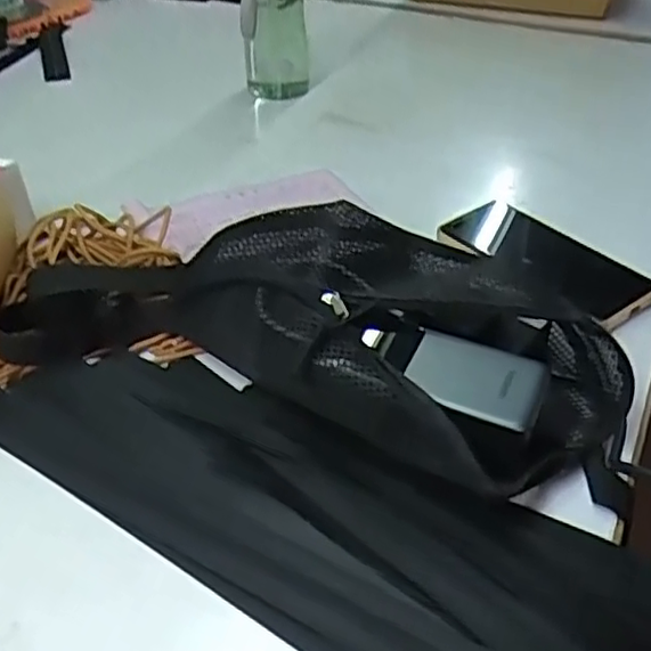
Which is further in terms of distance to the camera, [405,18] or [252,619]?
[405,18]

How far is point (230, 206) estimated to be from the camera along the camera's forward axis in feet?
2.029

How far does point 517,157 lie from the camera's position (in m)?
1.374

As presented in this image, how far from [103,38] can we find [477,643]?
1.160 m

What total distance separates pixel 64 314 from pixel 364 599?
265 millimetres

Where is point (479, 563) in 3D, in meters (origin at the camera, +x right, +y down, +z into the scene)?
(0.076, 0.117, 0.355)

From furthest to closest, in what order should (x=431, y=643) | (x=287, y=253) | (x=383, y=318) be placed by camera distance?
(x=287, y=253), (x=383, y=318), (x=431, y=643)

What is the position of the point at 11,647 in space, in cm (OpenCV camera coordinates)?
(-14.3, 14.7, 33.3)

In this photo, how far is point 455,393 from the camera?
1.269 ft

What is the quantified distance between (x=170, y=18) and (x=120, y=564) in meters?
1.019

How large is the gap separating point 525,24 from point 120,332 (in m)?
0.843

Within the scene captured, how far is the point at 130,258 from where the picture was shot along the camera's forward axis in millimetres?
519

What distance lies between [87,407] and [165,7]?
0.905 m

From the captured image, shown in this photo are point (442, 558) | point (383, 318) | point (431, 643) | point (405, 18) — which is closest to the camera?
point (431, 643)

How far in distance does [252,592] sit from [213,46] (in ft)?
3.378

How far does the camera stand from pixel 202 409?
44.1cm

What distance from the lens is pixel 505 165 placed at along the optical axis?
1410mm

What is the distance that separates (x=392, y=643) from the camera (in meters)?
0.326

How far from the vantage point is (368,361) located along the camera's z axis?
399 millimetres

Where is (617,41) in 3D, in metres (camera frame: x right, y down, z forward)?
(0.395, -0.384, 0.992)

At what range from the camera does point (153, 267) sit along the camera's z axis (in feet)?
1.683

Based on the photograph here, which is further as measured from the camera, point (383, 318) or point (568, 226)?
point (568, 226)

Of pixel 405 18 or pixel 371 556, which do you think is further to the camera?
pixel 405 18
